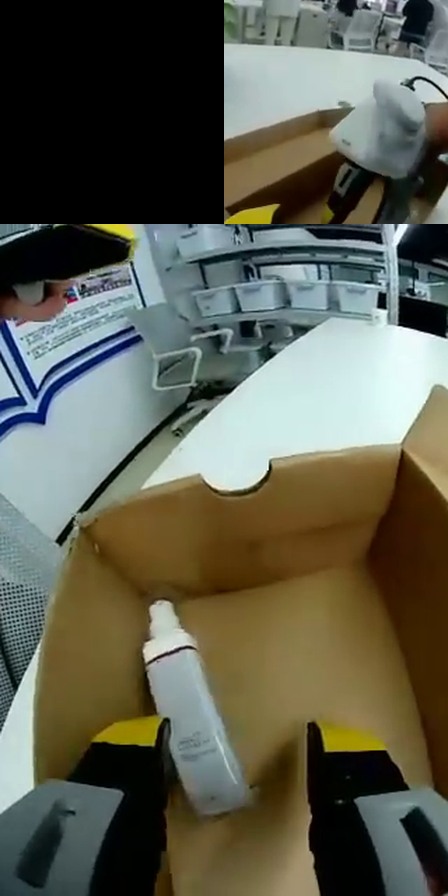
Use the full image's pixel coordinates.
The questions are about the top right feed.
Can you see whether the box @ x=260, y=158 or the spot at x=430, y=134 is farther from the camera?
The box @ x=260, y=158.

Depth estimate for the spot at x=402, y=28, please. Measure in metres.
3.430 metres.

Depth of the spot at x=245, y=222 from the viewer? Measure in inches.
3.4 inches.

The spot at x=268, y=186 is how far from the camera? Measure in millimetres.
250 millimetres.

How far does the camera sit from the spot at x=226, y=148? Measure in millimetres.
359 millimetres.

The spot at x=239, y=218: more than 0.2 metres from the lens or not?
Nope.

